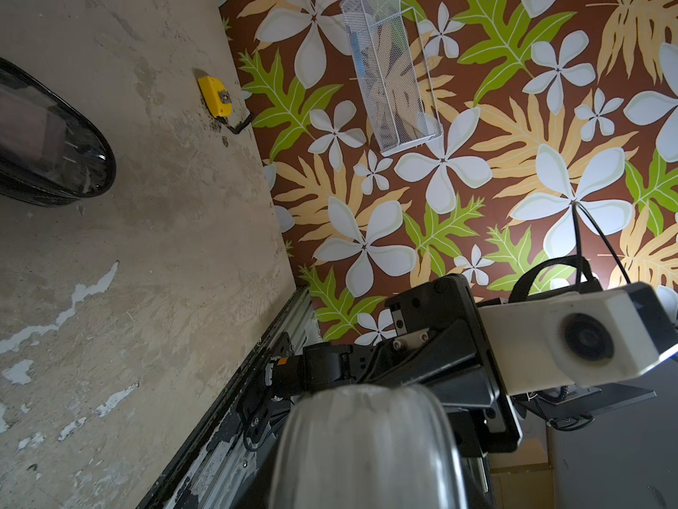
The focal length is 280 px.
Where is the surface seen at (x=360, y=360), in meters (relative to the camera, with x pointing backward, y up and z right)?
(-0.488, -0.170, 0.039)

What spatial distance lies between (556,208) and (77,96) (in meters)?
0.846

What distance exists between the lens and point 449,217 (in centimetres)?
68.7

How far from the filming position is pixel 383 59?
63.1 centimetres

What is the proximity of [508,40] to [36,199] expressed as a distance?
793 mm

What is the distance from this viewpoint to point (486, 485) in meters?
0.063

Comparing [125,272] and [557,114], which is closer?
[125,272]

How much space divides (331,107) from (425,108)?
0.221 m

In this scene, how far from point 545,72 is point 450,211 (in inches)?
13.21

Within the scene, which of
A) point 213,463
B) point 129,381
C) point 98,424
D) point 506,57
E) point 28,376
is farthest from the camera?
point 506,57

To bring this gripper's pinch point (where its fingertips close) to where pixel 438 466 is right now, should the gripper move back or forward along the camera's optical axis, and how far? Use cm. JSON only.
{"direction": "back", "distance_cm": 3.6}

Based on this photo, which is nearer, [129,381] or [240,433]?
[129,381]

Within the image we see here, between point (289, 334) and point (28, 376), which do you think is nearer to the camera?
point (28, 376)

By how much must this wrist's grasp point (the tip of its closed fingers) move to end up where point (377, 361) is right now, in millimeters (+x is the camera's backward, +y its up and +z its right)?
(-76, -11, 17)

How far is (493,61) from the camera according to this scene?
0.596 metres

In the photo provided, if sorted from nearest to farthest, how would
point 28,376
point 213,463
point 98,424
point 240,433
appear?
point 28,376
point 98,424
point 213,463
point 240,433

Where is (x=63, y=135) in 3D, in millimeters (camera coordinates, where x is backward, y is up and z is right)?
(-243, 89, -218)

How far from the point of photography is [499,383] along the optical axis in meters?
0.158

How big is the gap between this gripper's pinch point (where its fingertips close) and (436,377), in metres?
0.068

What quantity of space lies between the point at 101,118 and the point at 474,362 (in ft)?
1.317

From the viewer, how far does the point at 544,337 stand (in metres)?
0.141

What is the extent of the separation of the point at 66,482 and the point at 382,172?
65.8cm

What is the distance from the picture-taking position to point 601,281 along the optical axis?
26.13 inches

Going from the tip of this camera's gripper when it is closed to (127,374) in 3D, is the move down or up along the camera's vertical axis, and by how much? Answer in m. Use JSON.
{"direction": "down", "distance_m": 0.058}

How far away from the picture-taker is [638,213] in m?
0.615

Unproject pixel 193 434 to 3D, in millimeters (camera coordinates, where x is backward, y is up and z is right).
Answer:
(-353, -198, -170)

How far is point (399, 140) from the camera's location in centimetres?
64.9
